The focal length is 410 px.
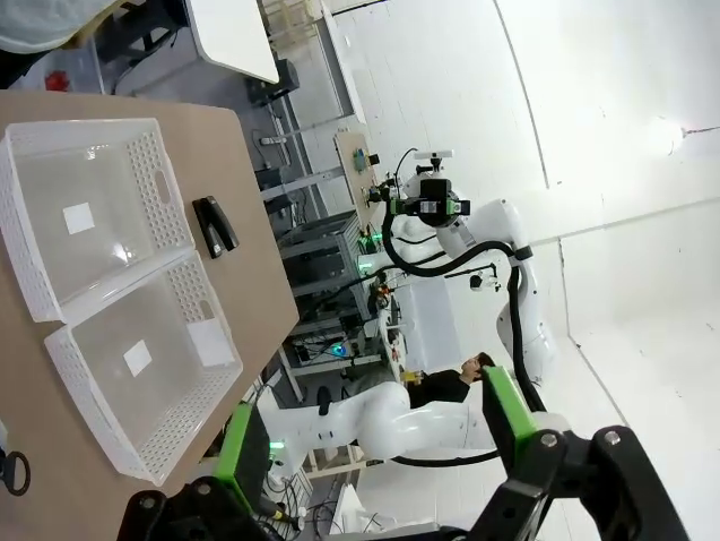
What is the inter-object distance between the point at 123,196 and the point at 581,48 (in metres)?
3.754

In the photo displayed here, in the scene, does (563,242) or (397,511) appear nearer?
(397,511)

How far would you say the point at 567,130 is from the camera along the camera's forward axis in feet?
10.280

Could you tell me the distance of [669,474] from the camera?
1827 mm

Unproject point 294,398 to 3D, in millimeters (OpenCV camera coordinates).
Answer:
(-414, 813, 2491)

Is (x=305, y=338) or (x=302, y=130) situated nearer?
(x=305, y=338)

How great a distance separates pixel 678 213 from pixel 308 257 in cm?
348.2

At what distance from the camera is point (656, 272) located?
3.302 m

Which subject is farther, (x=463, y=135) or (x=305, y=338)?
(x=463, y=135)

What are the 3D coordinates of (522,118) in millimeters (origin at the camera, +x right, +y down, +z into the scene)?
(1404, -1313, 3187)

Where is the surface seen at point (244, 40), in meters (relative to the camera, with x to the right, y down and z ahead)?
(-0.355, -0.720, 1.107)

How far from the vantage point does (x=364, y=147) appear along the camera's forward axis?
8.930 ft

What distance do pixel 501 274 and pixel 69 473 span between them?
3660 mm

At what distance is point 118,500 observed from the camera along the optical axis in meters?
0.392

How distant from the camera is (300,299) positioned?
2716mm

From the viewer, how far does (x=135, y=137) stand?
0.542 m

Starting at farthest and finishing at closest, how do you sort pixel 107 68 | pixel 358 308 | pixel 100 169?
pixel 358 308, pixel 107 68, pixel 100 169

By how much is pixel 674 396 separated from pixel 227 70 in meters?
4.271

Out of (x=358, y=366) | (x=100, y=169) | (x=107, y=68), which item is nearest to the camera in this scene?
(x=100, y=169)

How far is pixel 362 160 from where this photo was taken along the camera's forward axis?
257.7 centimetres

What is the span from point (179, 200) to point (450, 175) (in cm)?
316.4

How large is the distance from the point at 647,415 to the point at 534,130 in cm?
249.4

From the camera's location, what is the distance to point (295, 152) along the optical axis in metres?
3.639
